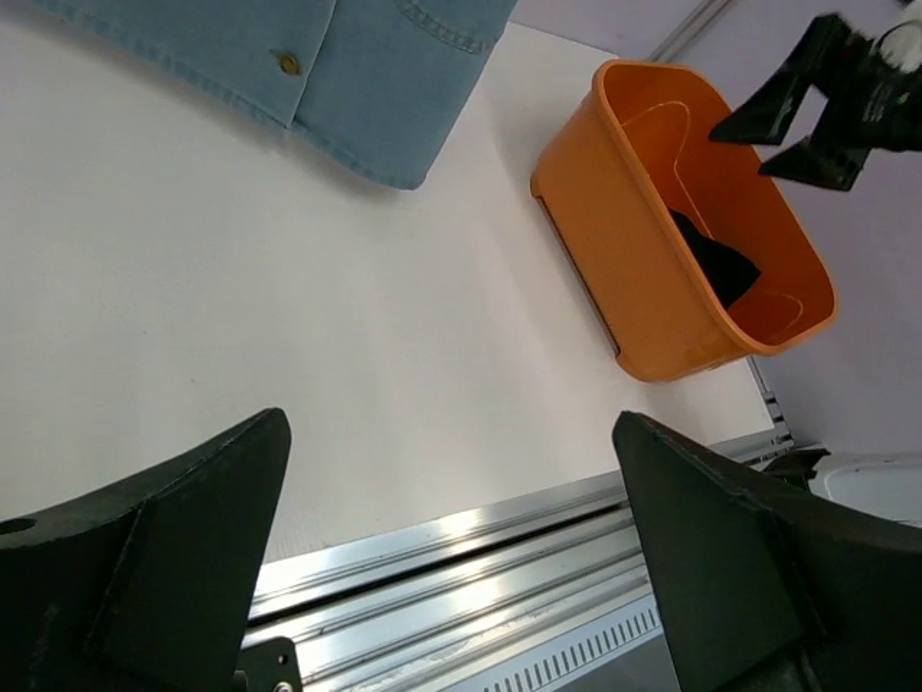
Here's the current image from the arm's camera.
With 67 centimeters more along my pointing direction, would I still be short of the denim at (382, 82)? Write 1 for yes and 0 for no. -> 0
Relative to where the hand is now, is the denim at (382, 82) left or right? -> With respect to the fingers, the denim at (382, 82) is located on the left.
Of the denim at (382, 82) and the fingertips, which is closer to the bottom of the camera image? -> The fingertips are nearer the bottom of the camera image than the denim at (382, 82).
